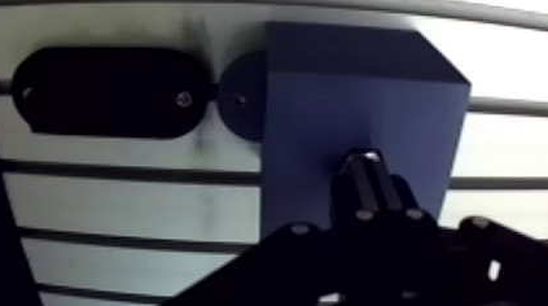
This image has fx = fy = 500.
Tell me if the black oval holder at (109, 92) is nearer to the camera than 0.57 m. Answer yes or no.
Answer: Yes.
Which is the closer of the two, the blue block at (360, 99) or the point at (35, 197)?
Answer: The blue block at (360, 99) is in front.
Estimate the camera's range to the point at (134, 183).
Answer: Somewhere near 0.270 m.
Compute the depth of the point at (490, 149) in camera coordinates.
Answer: Roughly 0.264 m.
